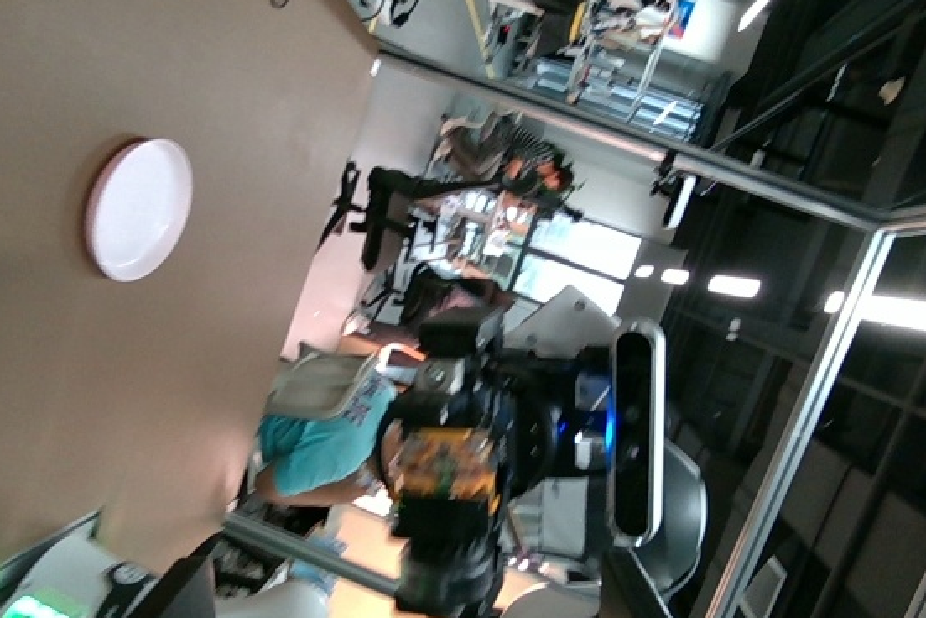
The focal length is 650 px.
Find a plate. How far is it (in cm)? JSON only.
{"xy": [140, 197], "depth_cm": 81.8}
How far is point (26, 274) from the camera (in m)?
0.688
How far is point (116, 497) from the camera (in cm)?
104.9
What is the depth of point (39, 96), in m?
0.621
